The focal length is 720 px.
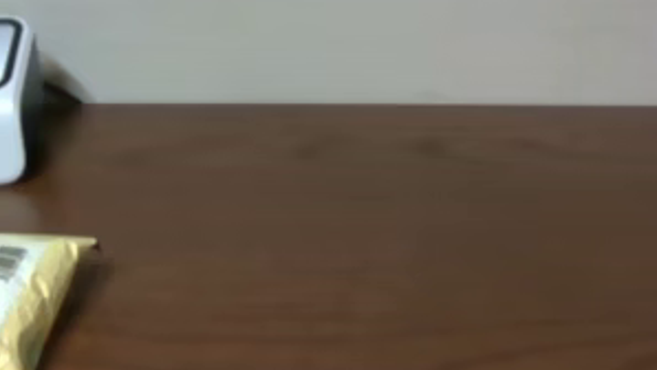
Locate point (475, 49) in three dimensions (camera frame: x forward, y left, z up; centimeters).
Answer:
(59.1, -11.5, 10.7)

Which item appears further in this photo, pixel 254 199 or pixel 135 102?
pixel 135 102

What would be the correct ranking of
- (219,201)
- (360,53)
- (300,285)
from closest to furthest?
(300,285)
(219,201)
(360,53)

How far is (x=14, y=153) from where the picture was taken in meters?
0.462

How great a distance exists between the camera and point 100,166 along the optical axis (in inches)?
20.08

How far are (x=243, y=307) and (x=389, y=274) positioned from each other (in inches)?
3.34

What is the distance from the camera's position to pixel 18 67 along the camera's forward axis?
482 millimetres

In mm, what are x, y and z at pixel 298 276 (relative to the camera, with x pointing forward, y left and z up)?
(401, 17, -52)

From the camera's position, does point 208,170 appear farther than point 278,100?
No

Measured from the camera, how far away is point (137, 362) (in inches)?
13.20

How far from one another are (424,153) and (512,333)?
0.200 m

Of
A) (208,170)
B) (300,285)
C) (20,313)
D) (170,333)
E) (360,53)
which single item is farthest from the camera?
(360,53)

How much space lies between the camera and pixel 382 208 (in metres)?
0.467

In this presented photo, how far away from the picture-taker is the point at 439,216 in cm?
46.1

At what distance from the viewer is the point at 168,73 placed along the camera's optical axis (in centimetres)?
59.1

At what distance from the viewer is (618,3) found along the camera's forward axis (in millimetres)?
575

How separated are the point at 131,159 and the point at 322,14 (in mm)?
189

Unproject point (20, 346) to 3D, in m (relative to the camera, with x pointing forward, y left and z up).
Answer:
(0.303, 0.137, -0.072)

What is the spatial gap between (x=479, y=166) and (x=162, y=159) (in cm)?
22.9

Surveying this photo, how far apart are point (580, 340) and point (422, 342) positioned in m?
0.077

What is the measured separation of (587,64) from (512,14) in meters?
0.078

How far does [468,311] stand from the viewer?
0.380m
